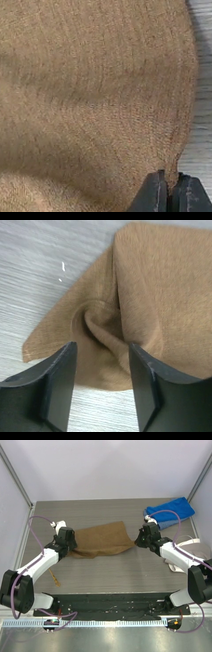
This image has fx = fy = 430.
Need depth of the point at (44, 61) from the camera. I need it in inches.
Answer:
Measured from the camera, the point at (44, 61) is 10.4 inches away.
closer to camera: the point at (160, 89) or the point at (33, 26)?
Answer:
In the depth comparison of the point at (160, 89) and the point at (33, 26), the closer one is the point at (160, 89).
Estimate how far from the lens the point at (133, 166) is. I need it in inches.
Answer:
The distance between the lens and the point at (133, 166) is 9.2 inches.
What is the distance between the camera and the point at (22, 135)? I need it in inches.
Answer:
The distance from the camera to the point at (22, 135) is 10.7 inches.
